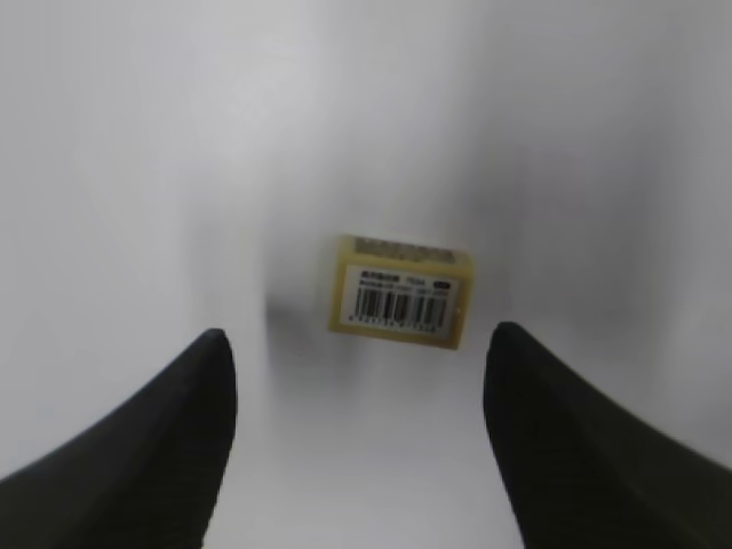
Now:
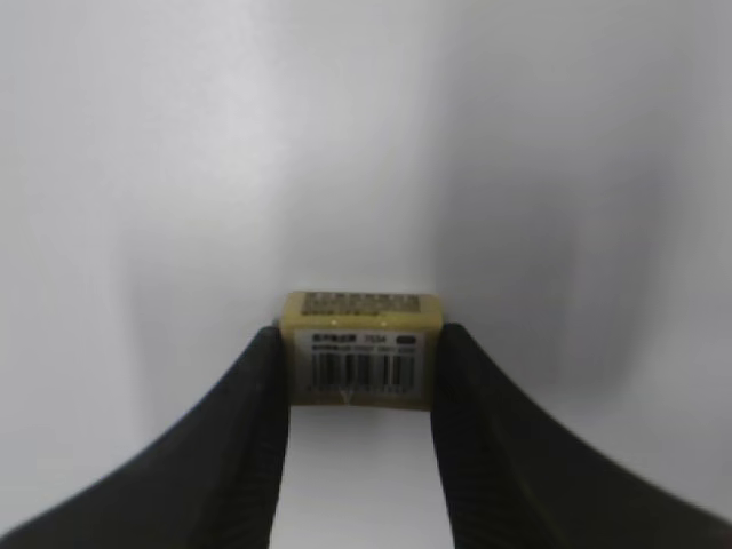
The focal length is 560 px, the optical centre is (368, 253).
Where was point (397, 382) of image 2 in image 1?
[428, 321]
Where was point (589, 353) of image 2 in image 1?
[599, 305]
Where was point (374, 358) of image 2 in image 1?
[412, 298]
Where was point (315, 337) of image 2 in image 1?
[363, 274]
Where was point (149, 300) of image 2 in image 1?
[212, 245]
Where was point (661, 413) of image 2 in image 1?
[662, 362]
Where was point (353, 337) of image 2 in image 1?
[397, 278]
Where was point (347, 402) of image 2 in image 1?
[382, 333]
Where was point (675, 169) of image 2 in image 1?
[680, 139]
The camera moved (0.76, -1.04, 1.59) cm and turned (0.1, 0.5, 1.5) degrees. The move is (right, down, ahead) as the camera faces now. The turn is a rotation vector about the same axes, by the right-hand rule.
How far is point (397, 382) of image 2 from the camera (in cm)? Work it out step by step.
Match in image 1: (428, 321)
Lens distortion: small
With the camera's turn undone = (428, 321) rotated by (-0.1, -0.5, -1.5) degrees = (425, 320)
Disparity in y = 320 − 382 = -62 px
Pixels from centre = 320 − 253 = 67 px
Depth = (focal length × move down − pixels from centre × move ahead) / disparity = (560 × (-1.04) − 67 × 1.59) / (-62) = (-582.4 − 106.53) / (-62) = -688.93 / (-62) = 11.1 cm
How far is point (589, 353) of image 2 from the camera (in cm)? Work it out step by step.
Match in image 1: (599, 305)
Lens distortion: small
With the camera's turn undone = (599, 305) rotated by (-0.1, -0.5, -1.5) degrees = (595, 300)
Disparity in y = 300 − 353 = -53 px
Pixels from centre = 300 − 253 = 47 px
Depth = (focal length × move down − pixels from centre × move ahead) / disparity = (560 × (-1.04) − 47 × 1.59) / (-53) = (-582.4 − 74.73) / (-53) = -657.13 / (-53) = 12.4 cm
